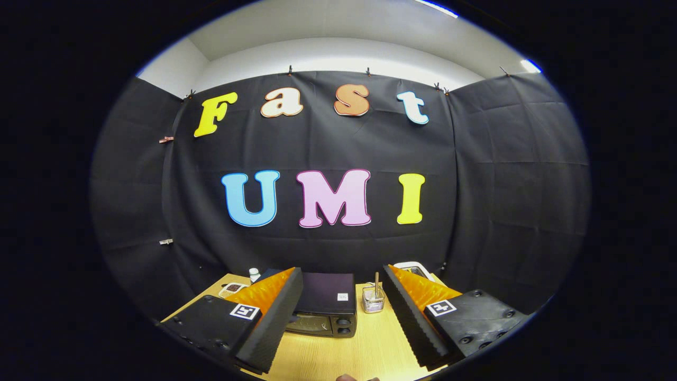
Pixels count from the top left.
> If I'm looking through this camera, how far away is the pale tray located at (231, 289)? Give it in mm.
592
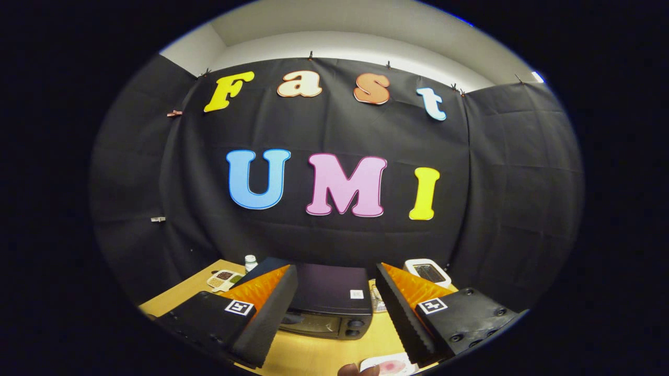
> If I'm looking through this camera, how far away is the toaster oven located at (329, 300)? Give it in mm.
321
